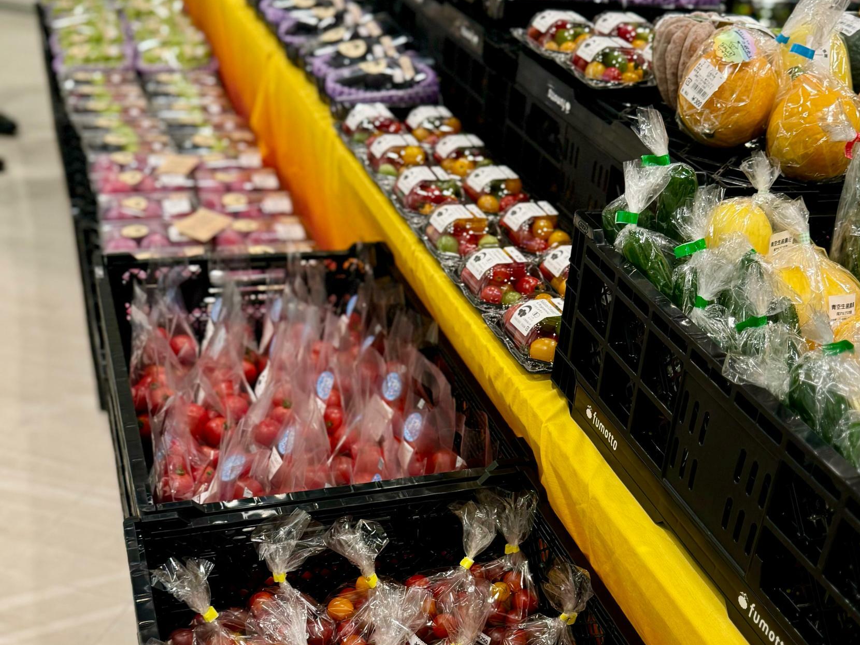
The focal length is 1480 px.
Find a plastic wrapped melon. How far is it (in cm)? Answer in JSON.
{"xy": [728, 89], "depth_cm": 161.0}
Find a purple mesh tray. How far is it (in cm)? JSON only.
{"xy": [384, 96], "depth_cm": 244.3}
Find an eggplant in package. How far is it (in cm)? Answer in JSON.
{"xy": [384, 82], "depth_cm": 246.2}
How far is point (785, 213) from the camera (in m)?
1.54
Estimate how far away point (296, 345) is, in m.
2.06
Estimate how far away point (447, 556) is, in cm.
174.0
